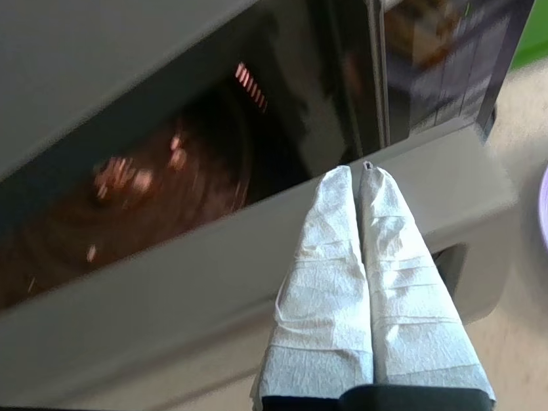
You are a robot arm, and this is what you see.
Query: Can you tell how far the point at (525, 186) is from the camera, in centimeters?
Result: roughly 33 cm
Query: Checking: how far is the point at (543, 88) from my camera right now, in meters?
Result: roughly 0.34 m
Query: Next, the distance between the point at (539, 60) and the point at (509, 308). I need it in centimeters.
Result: roughly 22 cm
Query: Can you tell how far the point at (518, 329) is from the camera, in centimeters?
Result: roughly 32 cm
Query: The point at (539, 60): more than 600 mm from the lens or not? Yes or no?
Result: no
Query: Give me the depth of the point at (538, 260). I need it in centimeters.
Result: roughly 32 cm
